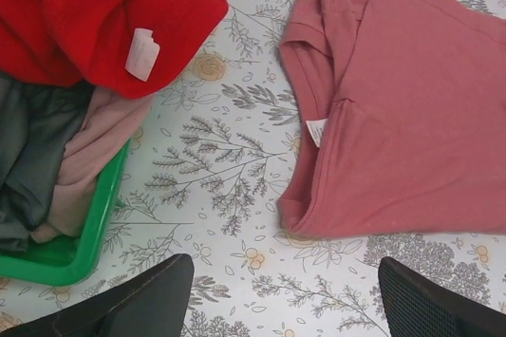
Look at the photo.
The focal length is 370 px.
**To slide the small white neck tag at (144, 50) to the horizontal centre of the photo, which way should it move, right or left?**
right

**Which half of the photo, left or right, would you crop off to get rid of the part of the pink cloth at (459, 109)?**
right

